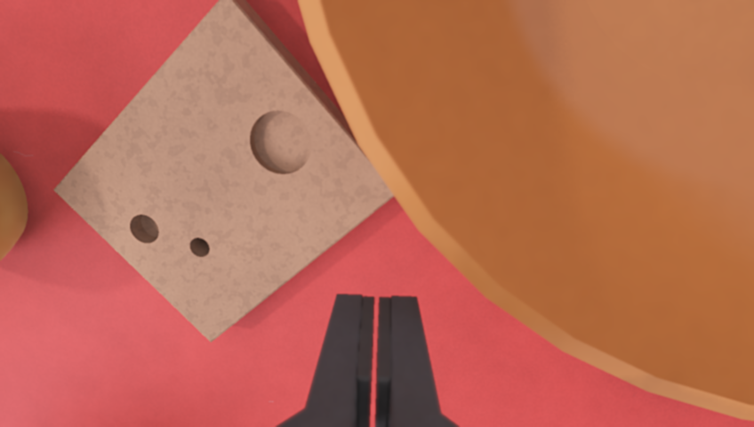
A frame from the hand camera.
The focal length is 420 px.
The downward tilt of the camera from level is 71°.
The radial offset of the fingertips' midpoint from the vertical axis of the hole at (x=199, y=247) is 2.2 in.
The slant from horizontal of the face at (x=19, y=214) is 66°.
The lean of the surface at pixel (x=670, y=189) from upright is 47°.
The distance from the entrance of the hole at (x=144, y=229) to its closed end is 0.2 in.
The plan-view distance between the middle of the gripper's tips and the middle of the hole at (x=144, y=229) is 2.8 in.
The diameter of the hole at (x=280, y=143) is 0.7 in.
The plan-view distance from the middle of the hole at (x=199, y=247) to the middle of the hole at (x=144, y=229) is 0.7 in.
